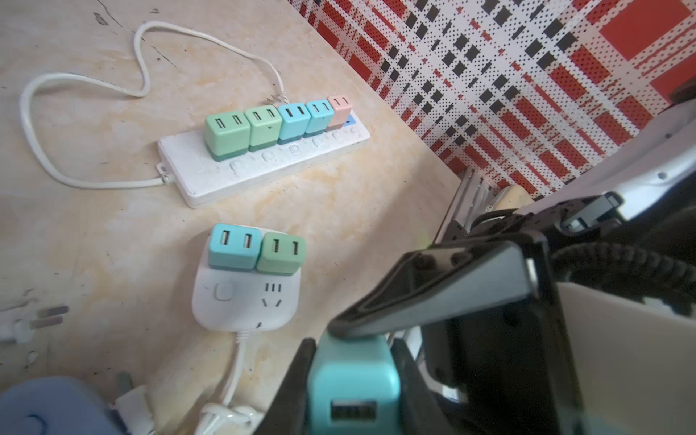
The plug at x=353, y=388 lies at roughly 7cm from the camera.
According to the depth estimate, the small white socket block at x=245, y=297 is 24cm from the camera.
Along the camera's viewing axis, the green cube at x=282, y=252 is 23cm out.
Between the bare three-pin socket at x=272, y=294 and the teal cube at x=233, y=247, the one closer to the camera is the teal cube.
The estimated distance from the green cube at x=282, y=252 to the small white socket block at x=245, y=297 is 6cm.
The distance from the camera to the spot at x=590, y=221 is 20cm.
